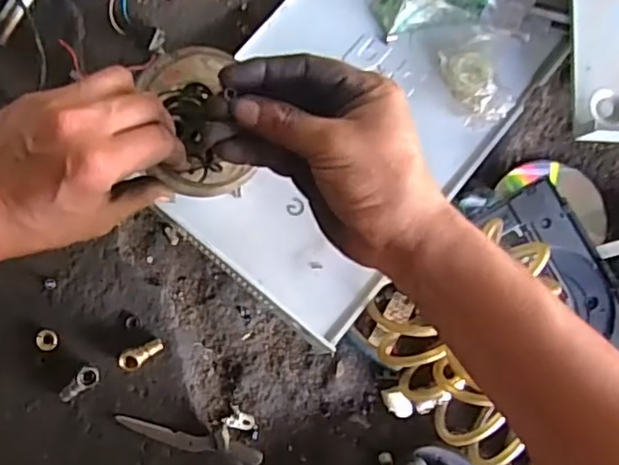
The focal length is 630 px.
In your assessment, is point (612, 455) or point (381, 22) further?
point (381, 22)

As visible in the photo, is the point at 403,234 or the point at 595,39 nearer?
the point at 403,234

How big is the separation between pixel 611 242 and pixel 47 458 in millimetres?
568

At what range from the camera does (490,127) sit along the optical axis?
60.0 cm

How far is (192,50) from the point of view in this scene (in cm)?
42.6

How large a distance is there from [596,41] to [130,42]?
42.5 centimetres

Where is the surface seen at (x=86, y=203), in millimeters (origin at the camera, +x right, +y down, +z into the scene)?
(-127, -16, 349)

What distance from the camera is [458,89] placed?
60.4 cm

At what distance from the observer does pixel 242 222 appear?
1.843 feet

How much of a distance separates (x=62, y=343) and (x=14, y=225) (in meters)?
0.255

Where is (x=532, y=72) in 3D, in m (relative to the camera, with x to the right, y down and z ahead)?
(0.214, -0.154, 0.625)

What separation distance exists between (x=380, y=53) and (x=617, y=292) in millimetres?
309

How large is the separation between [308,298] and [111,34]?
1.009 ft

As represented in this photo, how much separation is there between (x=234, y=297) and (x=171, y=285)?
2.40 inches

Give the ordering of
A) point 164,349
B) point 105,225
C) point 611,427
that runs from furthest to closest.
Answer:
point 164,349 → point 105,225 → point 611,427

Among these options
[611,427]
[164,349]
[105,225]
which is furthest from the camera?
[164,349]

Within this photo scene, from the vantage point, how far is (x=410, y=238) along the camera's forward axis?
0.351 m

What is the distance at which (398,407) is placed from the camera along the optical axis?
0.600m

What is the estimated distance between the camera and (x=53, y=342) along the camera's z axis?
56.3 cm

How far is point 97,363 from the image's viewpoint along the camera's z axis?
0.564 meters

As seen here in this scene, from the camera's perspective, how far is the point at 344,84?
1.208 ft

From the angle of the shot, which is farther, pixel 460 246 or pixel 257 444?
pixel 257 444

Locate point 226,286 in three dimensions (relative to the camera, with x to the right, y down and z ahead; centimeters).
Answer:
(-7.9, 5.1, 58.9)
